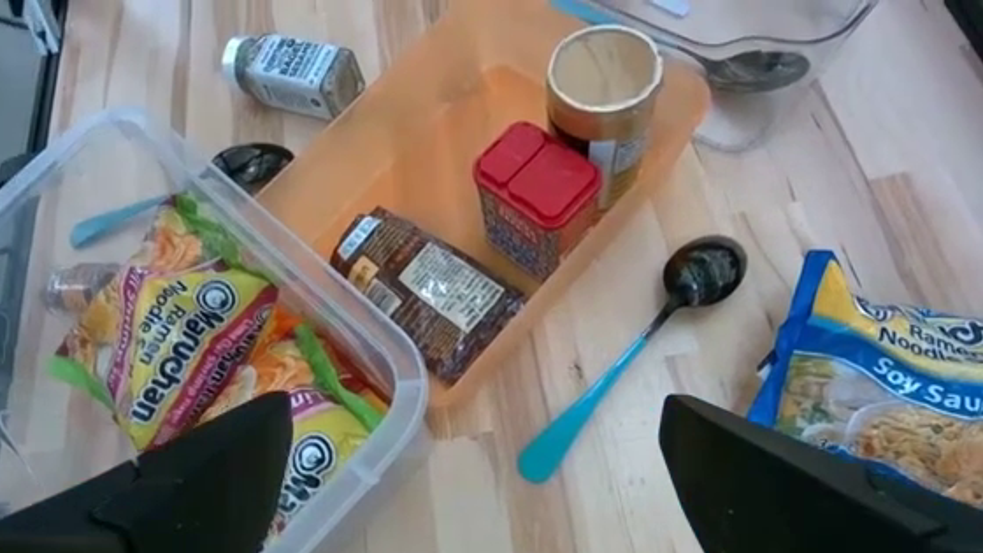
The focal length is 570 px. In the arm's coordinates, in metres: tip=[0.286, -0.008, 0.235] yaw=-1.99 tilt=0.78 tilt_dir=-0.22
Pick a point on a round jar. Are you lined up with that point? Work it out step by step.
Round jar: at (604, 79)
Spot straight below the gripper: (520, 509)
Gap right in the image ≈ 0.060 m
Gap up in the image ≈ 0.206 m
Image right, in the arm's axes = (cos(yaw), sin(yaw)) = (cos(-1.99), sin(-1.99)) = (-0.407, -0.913)
Image up, in the arm's axes = (-sin(yaw), cos(yaw)) = (0.913, -0.407)
Move = gap right · image right + gap up · image up = 0.060 · (-0.407, -0.913) + 0.206 · (0.913, -0.407) = (0.164, -0.139) m
New position = tip + move = (0.286, -0.008) + (0.164, -0.139) = (0.450, -0.147) m
Length of the move = √(0.164² + (-0.139)²) = 0.215 m
Lined up (within 0.02 m)? 0.215 ≥ 0.02, so no
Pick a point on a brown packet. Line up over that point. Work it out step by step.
Brown packet: at (429, 288)
Spot straight below the gripper: (520, 509)
Gap right in the image ≈ -0.052 m
Gap up in the image ≈ 0.141 m
Image right, in the arm's axes = (cos(yaw), sin(yaw)) = (cos(-1.99), sin(-1.99)) = (-0.407, -0.913)
Image up, in the arm's axes = (-sin(yaw), cos(yaw)) = (0.913, -0.407)
Move = gap right · image right + gap up · image up = -0.052 · (-0.407, -0.913) + 0.141 · (0.913, -0.407) = (0.150, -0.010) m
New position = tip + move = (0.286, -0.008) + (0.150, -0.010) = (0.436, -0.018) m
Length of the move = √(0.150² + (-0.010)²) = 0.150 m
Already lined up (within 0.02 m)? 0.150 ≥ 0.02, so no
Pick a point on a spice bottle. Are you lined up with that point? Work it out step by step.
Spice bottle: at (294, 71)
Spot straight below the gripper: (520, 509)
Gap right in the image ≈ -0.153 m
Gap up in the image ≈ 0.321 m
Image right, in the arm's axes = (cos(yaw), sin(yaw)) = (cos(-1.99), sin(-1.99)) = (-0.407, -0.913)
Image up, in the arm's axes = (-sin(yaw), cos(yaw)) = (0.913, -0.407)
Move = gap right · image right + gap up · image up = -0.153 · (-0.407, -0.913) + 0.321 · (0.913, -0.407) = (0.355, 0.009) m
New position = tip + move = (0.286, -0.008) + (0.355, 0.009) = (0.641, 0.001) m
Length of the move = √(0.355² + 0.009²) = 0.355 m
Lined up (within 0.02 m)? 0.355 ≥ 0.02, so no
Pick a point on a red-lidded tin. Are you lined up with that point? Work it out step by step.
Red-lidded tin: at (536, 185)
Spot straight below the gripper: (520, 509)
Gap right in the image ≈ 0.021 m
Gap up in the image ≈ 0.164 m
Image right, in the arm's axes = (cos(yaw), sin(yaw)) = (cos(-1.99), sin(-1.99)) = (-0.407, -0.913)
Image up, in the arm's axes = (-sin(yaw), cos(yaw)) = (0.913, -0.407)
Move = gap right · image right + gap up · image up = 0.021 · (-0.407, -0.913) + 0.164 · (0.913, -0.407) = (0.141, -0.086) m
New position = tip + move = (0.286, -0.008) + (0.141, -0.086) = (0.427, -0.094) m
Length of the move = √(0.141² + (-0.086)²) = 0.165 m
Lined up (within 0.02 m)? 0.165 ≥ 0.02, so no
